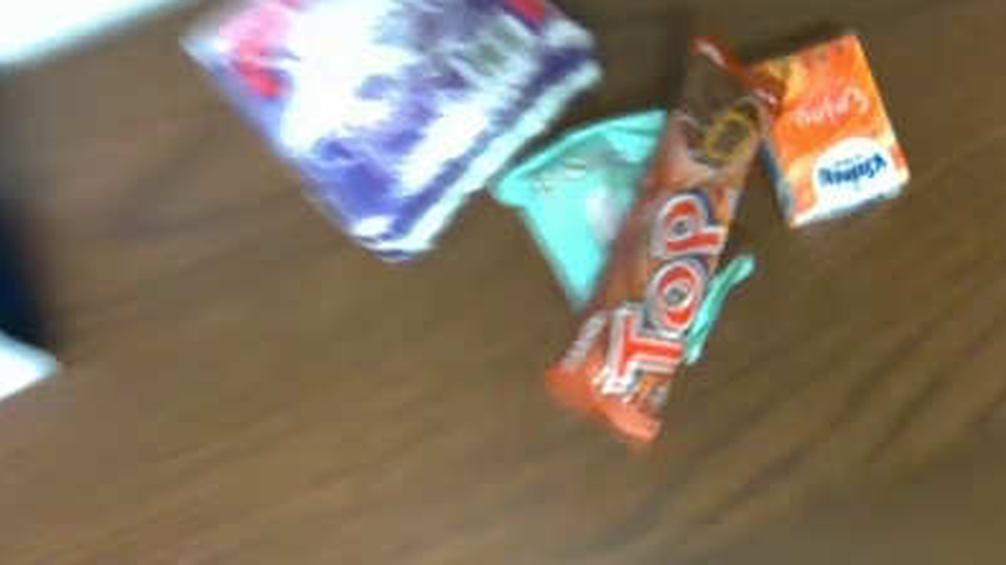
At a 100 millimeters opening, is the small orange packet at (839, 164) narrow enough for the gripper fingers? True or false?
=> True.
Which way must the small orange packet move to be centred horizontally in the photo, right or left?
=> Left.
